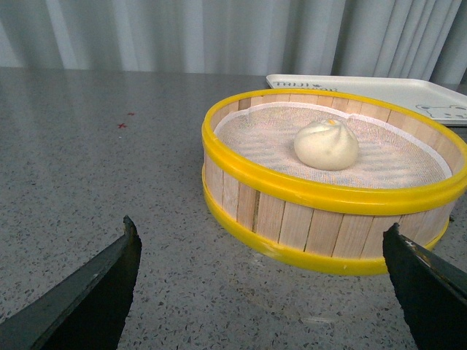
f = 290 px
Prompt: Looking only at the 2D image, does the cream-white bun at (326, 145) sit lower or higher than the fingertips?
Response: In the 2D image, the cream-white bun at (326, 145) appears higher than the fingertips.

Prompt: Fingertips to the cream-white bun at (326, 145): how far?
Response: My estimate: 17.3 centimetres.

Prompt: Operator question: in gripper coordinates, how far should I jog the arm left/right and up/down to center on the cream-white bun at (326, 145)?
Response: In the gripper frame, pointing the fingers straight at the cream-white bun at (326, 145) calls for a shift of 7.2 centimetres right and 3.0 centimetres down.

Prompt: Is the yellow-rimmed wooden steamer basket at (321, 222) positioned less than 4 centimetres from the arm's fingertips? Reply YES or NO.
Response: NO.

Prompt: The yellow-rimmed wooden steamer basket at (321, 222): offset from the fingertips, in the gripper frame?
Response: It's 4.5 centimetres right, 4.2 centimetres down and 6.3 centimetres forward in the gripper's frame.

